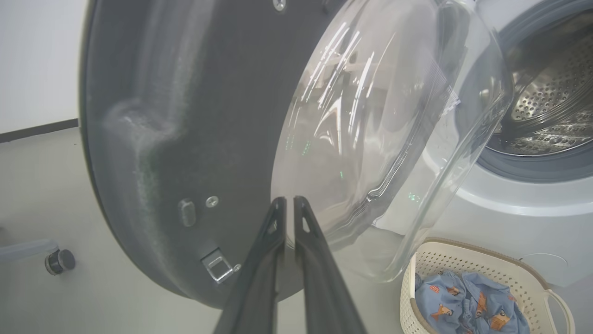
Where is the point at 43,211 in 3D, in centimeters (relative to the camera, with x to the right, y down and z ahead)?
(-90.6, 12.1, 77.4)

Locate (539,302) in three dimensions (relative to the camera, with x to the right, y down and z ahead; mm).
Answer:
(527, 270, 460)

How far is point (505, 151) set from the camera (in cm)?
45.2

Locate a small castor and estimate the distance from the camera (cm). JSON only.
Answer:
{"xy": [59, 260], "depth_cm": 60.6}

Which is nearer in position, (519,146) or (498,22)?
(498,22)

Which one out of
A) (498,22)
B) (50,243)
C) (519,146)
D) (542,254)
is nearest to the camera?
(498,22)

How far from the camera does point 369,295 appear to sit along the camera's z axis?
0.587 m

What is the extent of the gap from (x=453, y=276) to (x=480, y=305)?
0.259 ft

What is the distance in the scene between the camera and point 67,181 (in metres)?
0.890

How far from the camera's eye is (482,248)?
1.732ft

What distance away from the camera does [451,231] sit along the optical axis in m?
0.596

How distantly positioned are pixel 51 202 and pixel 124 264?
47.5 cm

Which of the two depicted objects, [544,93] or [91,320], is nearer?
[544,93]

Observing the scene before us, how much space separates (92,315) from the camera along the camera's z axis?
53.7 centimetres

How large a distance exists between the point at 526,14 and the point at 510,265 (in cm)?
51.4

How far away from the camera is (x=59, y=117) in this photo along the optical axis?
1.060 m

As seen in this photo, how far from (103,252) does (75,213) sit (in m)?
0.241

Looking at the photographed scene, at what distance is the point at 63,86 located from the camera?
993 millimetres
